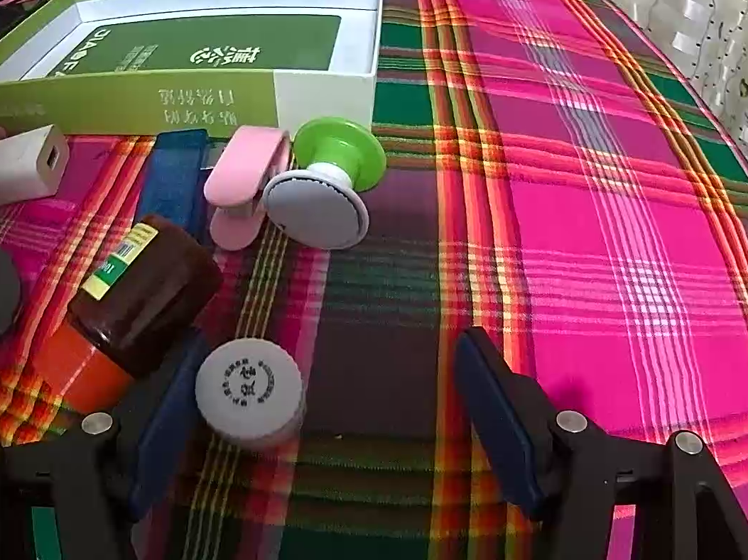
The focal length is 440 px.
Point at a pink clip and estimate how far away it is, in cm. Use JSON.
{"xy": [255, 155], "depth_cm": 14.4}
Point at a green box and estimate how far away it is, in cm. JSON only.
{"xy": [216, 50], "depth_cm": 23.3}
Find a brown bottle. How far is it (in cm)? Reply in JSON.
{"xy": [160, 277], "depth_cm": 10.3}
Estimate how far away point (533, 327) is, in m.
0.12
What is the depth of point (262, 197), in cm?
13.5
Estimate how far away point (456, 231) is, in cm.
14.9
